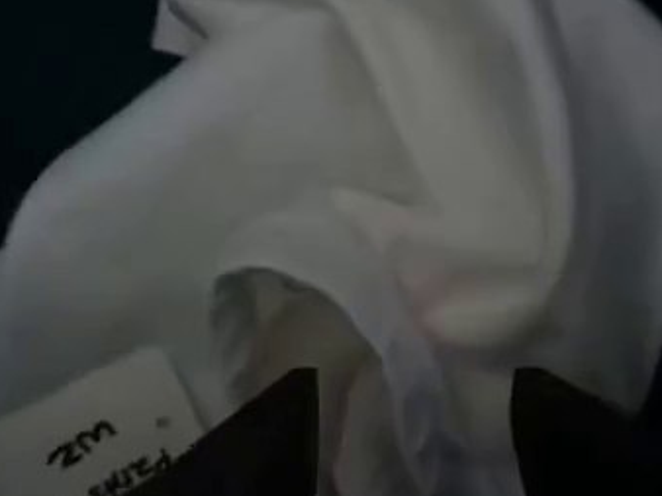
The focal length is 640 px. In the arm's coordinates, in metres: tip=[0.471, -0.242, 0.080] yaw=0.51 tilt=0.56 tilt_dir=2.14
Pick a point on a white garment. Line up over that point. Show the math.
White garment: pixel (398, 353)
Where the gripper would land: (412, 394)
Error right in the image ≈ -0.003 m
Error up in the image ≈ 0.007 m
Image right, in the arm's axes = (cos(yaw), sin(yaw)) = (cos(0.51), sin(0.51)) = (0.873, 0.488)
Image up, in the arm's axes = (-sin(yaw), cos(yaw)) = (-0.488, 0.873)
Move = error right · image right + error up · image up = -0.003 · (0.873, 0.488) + 0.007 · (-0.488, 0.873) = (-0.006, 0.005) m
Target = tip + move = (0.471, -0.242) + (-0.006, 0.005) = (0.465, -0.237) m
Distance to move = √((-0.006)² + 0.005²) = 0.008 m
Lined up before moving (within 0.02 m)? 0.008 < 0.02, so yes
